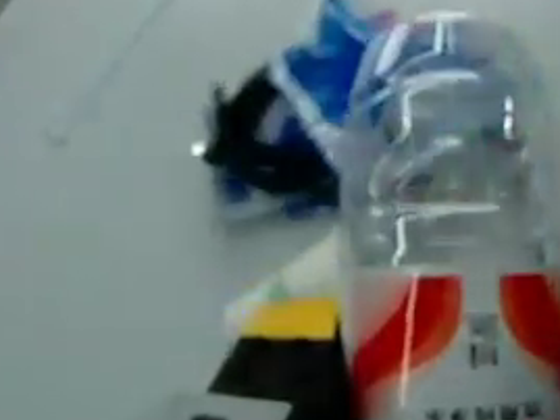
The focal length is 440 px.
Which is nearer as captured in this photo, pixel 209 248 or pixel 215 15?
pixel 209 248

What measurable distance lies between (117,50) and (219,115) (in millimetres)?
242

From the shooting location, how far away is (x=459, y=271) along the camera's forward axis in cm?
7.5

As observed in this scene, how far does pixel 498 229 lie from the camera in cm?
7.6

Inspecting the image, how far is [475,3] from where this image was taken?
30.1cm

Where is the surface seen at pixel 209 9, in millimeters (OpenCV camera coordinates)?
(-86, -199, 429)

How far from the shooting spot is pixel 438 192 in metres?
0.082

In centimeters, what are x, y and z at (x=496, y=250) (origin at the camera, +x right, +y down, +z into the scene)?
(3.9, 0.9, 7.5)

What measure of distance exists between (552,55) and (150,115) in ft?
1.132

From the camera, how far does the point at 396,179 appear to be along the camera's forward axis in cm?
8.8

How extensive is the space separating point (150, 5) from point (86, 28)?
0.120 m

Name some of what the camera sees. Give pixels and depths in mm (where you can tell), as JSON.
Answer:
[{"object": "clear plastic water bottle", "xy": [448, 227]}, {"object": "packet", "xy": [313, 48], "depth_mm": 272}]

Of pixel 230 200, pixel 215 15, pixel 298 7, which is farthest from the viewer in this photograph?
pixel 215 15

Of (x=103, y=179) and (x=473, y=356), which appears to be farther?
(x=103, y=179)

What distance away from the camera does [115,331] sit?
0.321 m

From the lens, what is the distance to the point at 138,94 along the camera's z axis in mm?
415

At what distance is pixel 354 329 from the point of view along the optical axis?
0.285 feet

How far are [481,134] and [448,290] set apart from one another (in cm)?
3.5
